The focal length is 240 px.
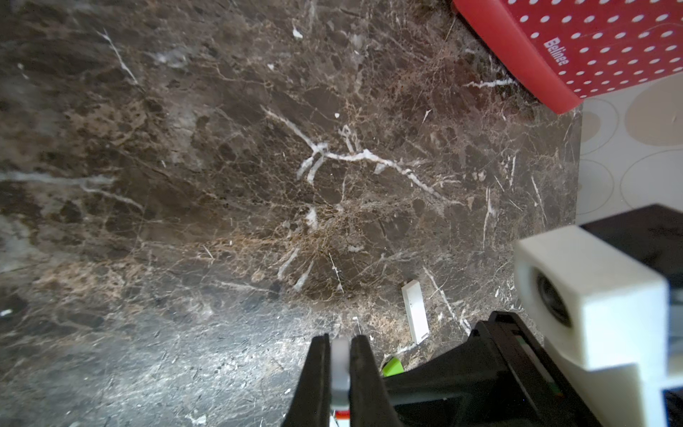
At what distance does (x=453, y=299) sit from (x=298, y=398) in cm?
25.3

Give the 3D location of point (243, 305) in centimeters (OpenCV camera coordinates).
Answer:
(-6.3, 5.7, 15.8)

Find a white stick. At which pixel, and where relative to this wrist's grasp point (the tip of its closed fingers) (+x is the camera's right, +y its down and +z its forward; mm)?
(416, 312), offset (74, 38, 134)

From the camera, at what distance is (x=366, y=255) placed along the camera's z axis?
0.21 metres

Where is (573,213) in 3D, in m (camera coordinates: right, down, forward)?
(0.428, 0.000, 0.433)

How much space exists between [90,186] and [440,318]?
0.981ft

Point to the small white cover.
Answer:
(339, 364)

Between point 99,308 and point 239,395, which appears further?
point 239,395

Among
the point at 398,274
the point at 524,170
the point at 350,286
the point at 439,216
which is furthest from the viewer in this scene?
the point at 524,170

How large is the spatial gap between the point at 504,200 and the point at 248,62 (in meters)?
0.33

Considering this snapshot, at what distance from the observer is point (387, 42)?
0.21m

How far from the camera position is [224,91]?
147 millimetres

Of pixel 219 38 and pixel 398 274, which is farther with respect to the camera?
pixel 398 274

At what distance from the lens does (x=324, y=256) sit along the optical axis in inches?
7.33

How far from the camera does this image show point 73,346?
11.9 centimetres

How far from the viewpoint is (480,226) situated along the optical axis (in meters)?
0.29

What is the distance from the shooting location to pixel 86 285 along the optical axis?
0.396ft

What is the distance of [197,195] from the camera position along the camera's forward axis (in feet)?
0.47

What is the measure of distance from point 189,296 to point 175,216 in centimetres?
4.5
